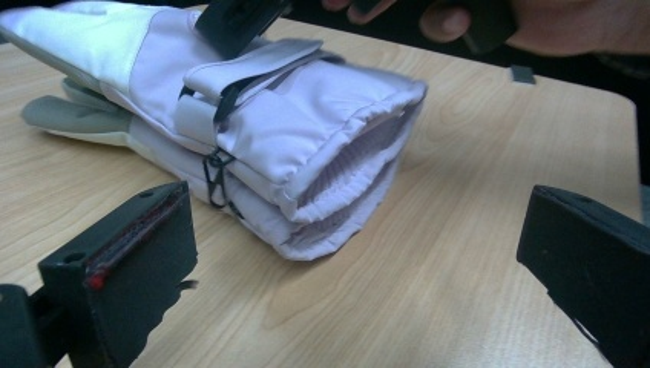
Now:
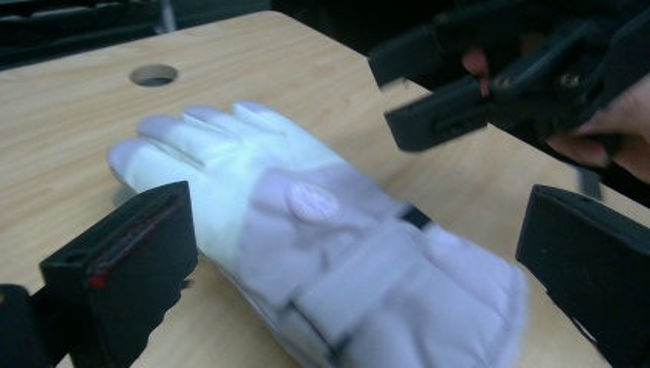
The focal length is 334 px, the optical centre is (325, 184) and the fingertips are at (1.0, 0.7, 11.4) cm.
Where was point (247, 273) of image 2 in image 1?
[140, 85]
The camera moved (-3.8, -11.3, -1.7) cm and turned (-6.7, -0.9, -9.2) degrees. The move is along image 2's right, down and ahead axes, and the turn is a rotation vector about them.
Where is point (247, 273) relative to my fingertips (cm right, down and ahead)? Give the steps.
In image 1: (140, 85)
Lens distortion: small
Without the rotation = (140, 85) rotated by (6.7, 0.9, 9.2) degrees = (160, 12)
Shift in y = 12 - 273 = -261 px
Pixels from centre = 12 - 184 = -172 px
Depth = (focal length * move down - pixels from centre * move ahead) / shift = (334 * (-11.3) - (-172) * (-1.7)) / (-261) = (-3774.2 - 292.4) / (-261) = -4066.6 / (-261) = 15.6 cm
Right of the camera = (x - centre x) * depth / focal length = (247 - 325) * 15.6 / 334 = -3.6 cm
Down from the camera = (y - centre y) * depth / focal length = (273 - 184) * 15.6 / 334 = 4.2 cm
Offset = (right, down, depth) - fingertips = (-3.6, 4.2, 15.6) - (1.0, 0.7, 11.4) = (-4.6, 3.5, 4.2) cm
Between the fingers? no
